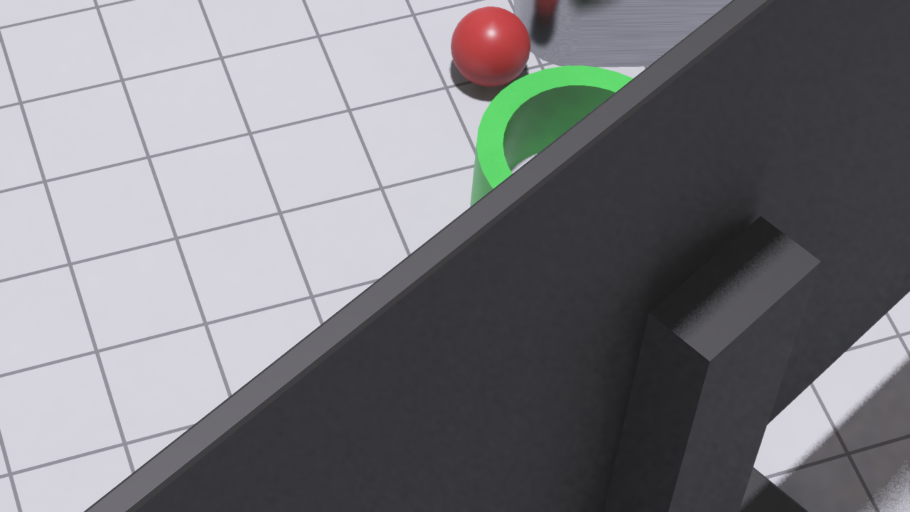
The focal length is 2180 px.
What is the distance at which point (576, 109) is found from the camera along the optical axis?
1051 millimetres

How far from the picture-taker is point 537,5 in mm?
1082

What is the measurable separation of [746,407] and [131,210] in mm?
401

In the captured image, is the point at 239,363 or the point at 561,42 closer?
the point at 239,363

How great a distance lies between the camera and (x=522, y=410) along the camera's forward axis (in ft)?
2.133

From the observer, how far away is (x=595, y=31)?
42.72 inches

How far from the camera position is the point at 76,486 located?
3.111 ft

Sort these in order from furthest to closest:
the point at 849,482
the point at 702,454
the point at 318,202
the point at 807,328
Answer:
1. the point at 318,202
2. the point at 849,482
3. the point at 807,328
4. the point at 702,454

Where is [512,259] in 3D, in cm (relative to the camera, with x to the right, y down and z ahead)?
(1.5, 0.1, 57.0)

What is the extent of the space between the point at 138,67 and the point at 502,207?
0.574 meters

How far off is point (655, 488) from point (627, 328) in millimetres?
88

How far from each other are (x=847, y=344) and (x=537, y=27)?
0.884ft

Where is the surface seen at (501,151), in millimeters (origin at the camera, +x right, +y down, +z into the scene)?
(22, -48, 1010)

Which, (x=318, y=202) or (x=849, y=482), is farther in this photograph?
(x=318, y=202)

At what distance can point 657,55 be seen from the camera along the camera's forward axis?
43.42 inches

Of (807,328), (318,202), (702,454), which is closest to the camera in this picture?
(702,454)

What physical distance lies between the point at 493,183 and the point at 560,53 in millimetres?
127

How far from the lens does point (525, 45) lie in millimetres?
1075

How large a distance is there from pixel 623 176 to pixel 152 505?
0.169 meters

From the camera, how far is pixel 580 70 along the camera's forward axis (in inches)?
41.03

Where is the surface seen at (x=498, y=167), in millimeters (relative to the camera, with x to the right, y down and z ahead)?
(20, -41, 1004)

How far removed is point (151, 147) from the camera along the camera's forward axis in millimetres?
1061
